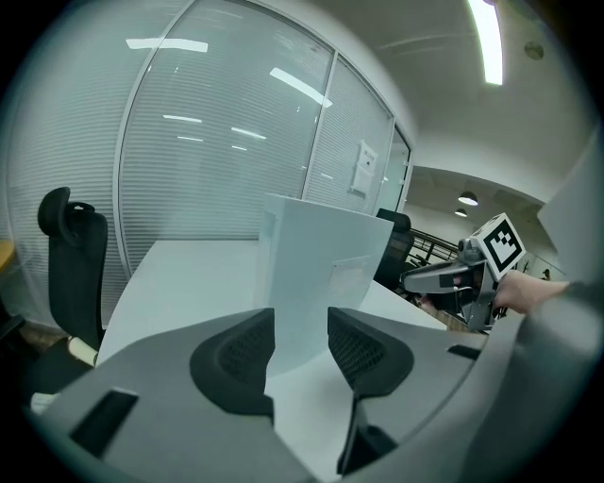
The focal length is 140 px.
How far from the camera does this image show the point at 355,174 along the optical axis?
129.4 centimetres

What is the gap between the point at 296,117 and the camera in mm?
786

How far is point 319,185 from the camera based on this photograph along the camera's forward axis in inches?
43.47

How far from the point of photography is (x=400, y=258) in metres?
1.25

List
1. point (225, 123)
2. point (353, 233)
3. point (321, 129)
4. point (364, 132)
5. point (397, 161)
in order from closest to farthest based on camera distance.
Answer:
point (353, 233) → point (225, 123) → point (321, 129) → point (364, 132) → point (397, 161)

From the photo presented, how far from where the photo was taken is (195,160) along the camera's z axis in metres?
0.59

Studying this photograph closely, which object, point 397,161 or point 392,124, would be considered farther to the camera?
point 397,161

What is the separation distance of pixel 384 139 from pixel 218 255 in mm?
2059

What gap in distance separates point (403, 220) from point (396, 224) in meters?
0.07

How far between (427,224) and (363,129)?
19.100 feet

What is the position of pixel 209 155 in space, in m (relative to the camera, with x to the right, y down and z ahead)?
(-0.494, -0.455, 0.617)

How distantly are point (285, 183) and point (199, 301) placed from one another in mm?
838

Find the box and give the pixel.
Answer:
(322, 274)

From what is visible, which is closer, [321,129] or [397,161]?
[321,129]

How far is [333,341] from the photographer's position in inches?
3.59

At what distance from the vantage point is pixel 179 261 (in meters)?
0.52

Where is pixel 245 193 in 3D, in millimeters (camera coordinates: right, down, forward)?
(-342, -285, 818)

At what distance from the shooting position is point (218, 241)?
0.81m
